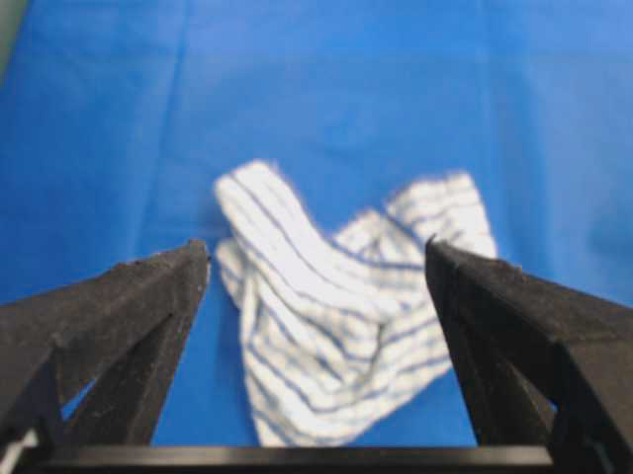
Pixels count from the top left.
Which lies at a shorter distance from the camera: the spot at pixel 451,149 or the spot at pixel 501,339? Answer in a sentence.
Comparing the spot at pixel 451,149 with the spot at pixel 501,339, the nearer to the camera is the spot at pixel 501,339.
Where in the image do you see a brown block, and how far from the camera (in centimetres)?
I can't tell, because I don't see any brown block.
